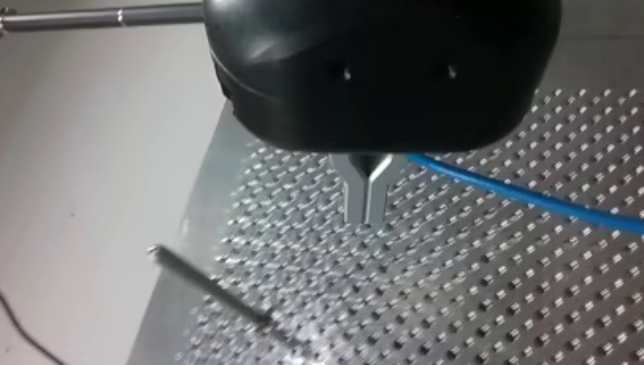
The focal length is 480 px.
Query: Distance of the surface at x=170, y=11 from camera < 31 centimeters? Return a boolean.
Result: False
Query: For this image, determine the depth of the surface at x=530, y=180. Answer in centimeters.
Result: The camera is 40.5 centimeters from the surface at x=530, y=180.
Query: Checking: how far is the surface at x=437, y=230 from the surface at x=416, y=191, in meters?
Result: They're about 0.043 meters apart.
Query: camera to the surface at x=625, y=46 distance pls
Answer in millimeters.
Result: About 448 millimeters from the camera.
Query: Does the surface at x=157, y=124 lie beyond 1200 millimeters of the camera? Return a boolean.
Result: False
